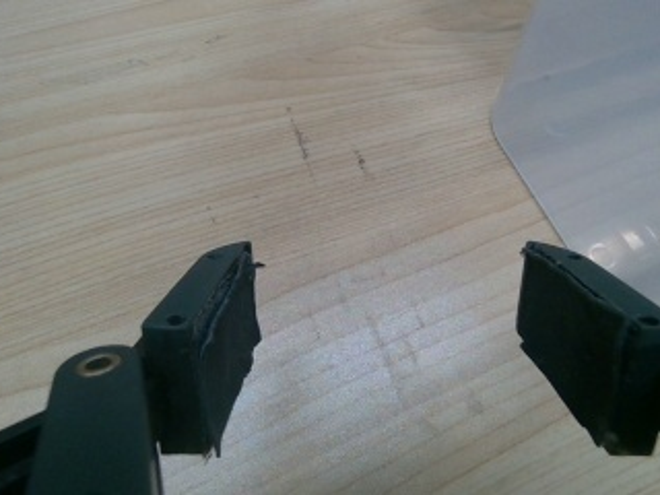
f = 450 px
**Question:** Out of the spot at pixel column 69, row 89 and the spot at pixel column 384, row 337, which one is the farther away? Answer in a sentence.
**Answer:** In terms of distance to the camera, between the spot at pixel column 69, row 89 and the spot at pixel column 384, row 337 the larger belongs to the spot at pixel column 69, row 89.

**Question:** distance camera the spot at pixel column 397, row 155
Answer in a sentence.
**Answer:** The distance from the camera to the spot at pixel column 397, row 155 is 7.3 inches.

**Question:** From where this photo was taken, how far away is the spot at pixel column 421, row 163? Answer in a sentence.
**Answer:** From the viewpoint of this photo, the spot at pixel column 421, row 163 is 7.2 inches away.

